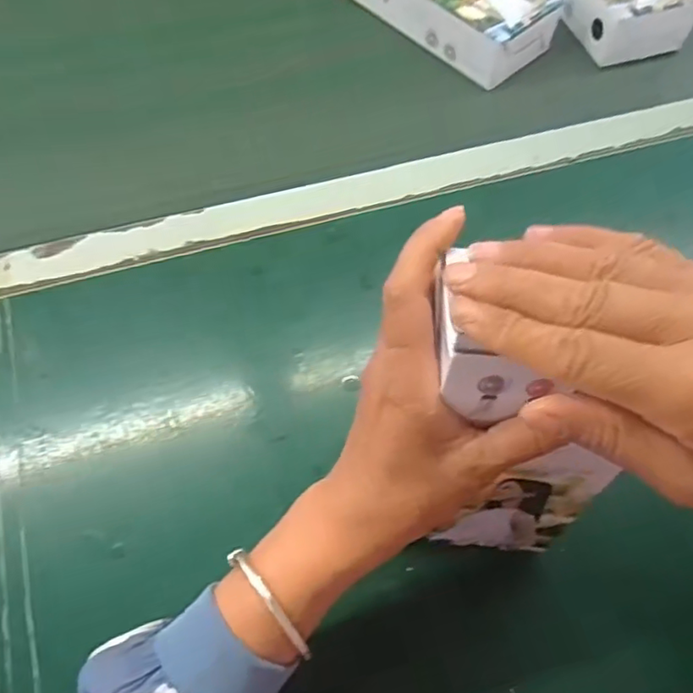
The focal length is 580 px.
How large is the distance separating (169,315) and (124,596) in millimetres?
188

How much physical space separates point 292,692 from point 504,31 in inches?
23.35

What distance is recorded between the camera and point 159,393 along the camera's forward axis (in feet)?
1.344

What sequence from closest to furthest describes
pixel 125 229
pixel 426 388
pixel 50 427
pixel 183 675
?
pixel 426 388 → pixel 183 675 → pixel 50 427 → pixel 125 229

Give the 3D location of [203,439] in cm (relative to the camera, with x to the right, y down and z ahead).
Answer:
(-9.5, 6.2, 39.3)

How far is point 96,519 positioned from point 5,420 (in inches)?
3.79

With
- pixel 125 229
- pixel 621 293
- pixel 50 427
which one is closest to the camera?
pixel 621 293

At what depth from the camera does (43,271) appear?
1.469 feet

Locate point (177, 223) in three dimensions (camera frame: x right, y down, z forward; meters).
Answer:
(-0.138, -0.101, 0.475)

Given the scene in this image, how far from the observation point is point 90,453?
38.9 centimetres

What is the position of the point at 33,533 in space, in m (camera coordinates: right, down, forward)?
(-0.194, 0.115, 0.368)

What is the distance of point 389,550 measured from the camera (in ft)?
0.812

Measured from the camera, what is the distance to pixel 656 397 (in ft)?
0.548

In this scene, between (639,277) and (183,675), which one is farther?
(183,675)

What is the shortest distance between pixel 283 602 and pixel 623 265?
19.0 centimetres

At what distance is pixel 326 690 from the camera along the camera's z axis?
1.567 ft

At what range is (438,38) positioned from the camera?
0.564 meters

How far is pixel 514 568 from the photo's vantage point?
501 mm

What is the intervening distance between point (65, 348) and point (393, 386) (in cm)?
29.0

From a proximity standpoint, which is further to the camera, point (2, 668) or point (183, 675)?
point (2, 668)

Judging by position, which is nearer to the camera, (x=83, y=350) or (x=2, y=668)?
(x=2, y=668)

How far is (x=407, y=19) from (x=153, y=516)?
51.6 cm

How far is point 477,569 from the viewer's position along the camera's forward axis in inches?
20.02
